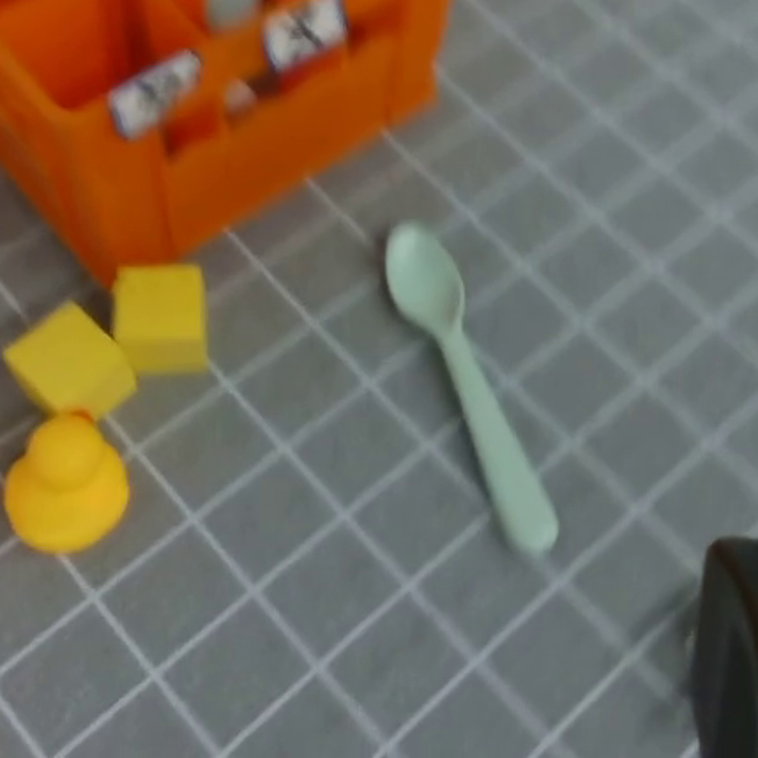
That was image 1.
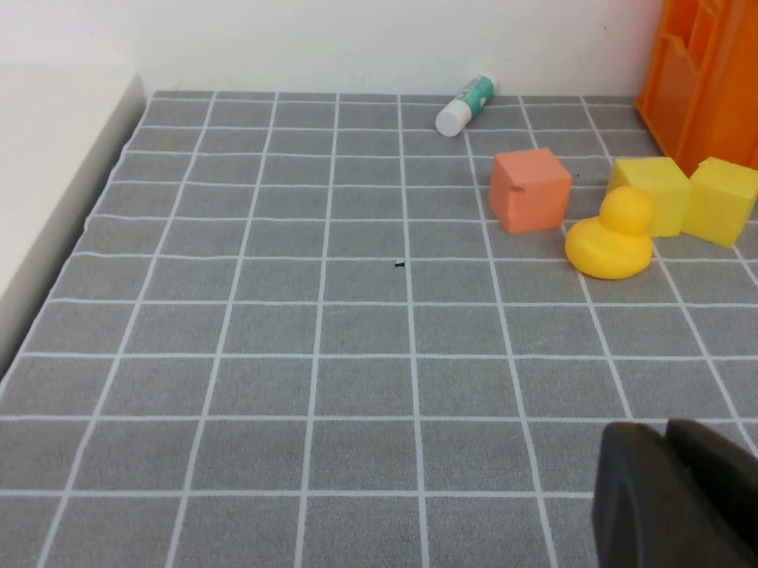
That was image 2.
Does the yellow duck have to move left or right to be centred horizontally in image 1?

Right

